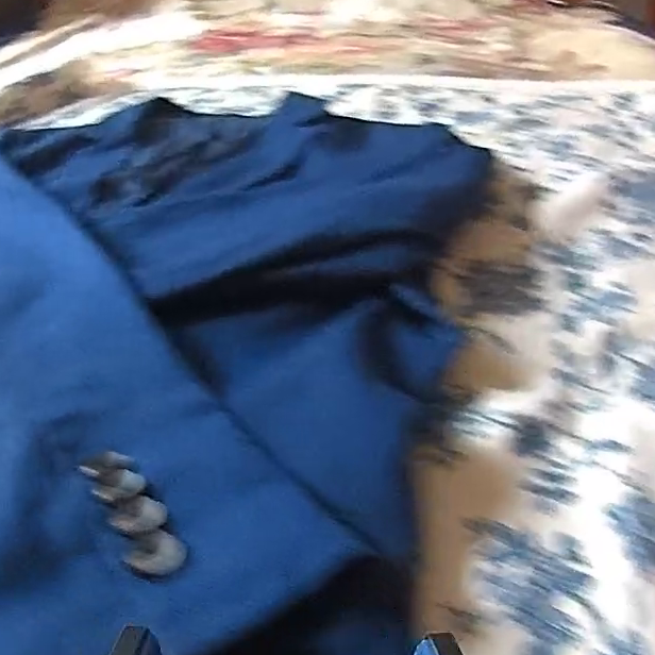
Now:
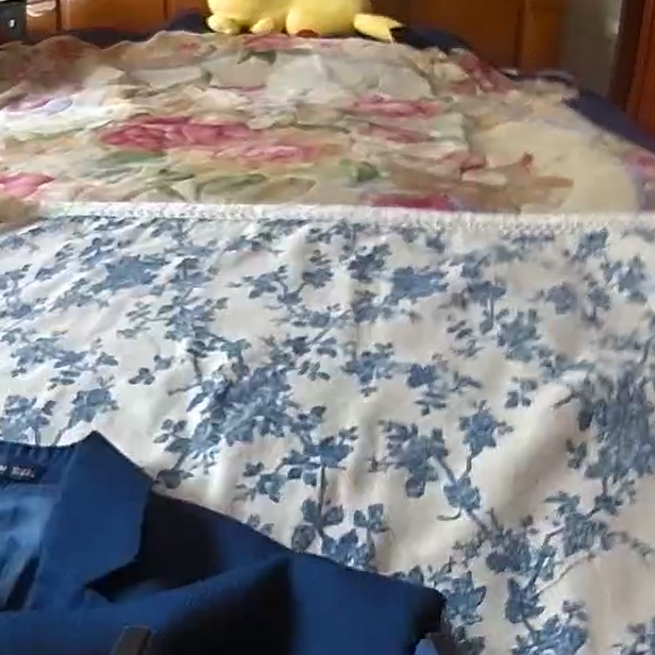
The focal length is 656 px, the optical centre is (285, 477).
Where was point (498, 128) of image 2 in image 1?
[543, 37]
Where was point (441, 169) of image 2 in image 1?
[492, 59]
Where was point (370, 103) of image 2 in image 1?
[424, 21]
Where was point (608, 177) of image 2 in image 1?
[639, 60]
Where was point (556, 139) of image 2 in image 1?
[594, 39]
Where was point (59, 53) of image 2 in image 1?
out of view
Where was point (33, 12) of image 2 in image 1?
out of view
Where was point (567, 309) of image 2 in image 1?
[601, 137]
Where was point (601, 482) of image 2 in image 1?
[635, 226]
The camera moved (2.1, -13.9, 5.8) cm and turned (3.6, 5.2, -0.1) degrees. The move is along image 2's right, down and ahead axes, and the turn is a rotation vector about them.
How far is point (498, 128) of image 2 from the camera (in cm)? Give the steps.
Same point in image 1: (543, 37)
Lens distortion: too large to triangulate
Estimated depth ~ 86.6 cm
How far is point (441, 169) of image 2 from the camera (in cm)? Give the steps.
Same point in image 1: (492, 59)
Lens distortion: too large to triangulate
Estimated depth ~ 70.1 cm
